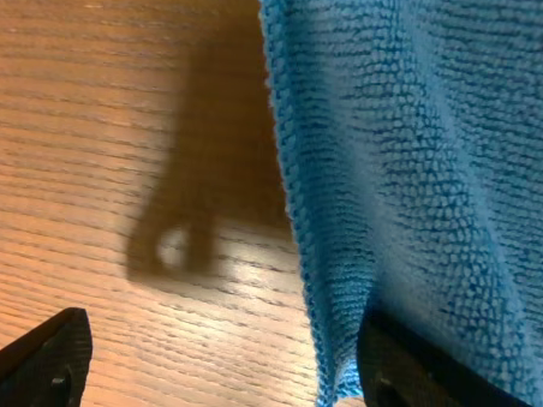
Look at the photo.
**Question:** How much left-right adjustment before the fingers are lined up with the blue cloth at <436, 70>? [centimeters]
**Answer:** About 4.0 cm right, I think.

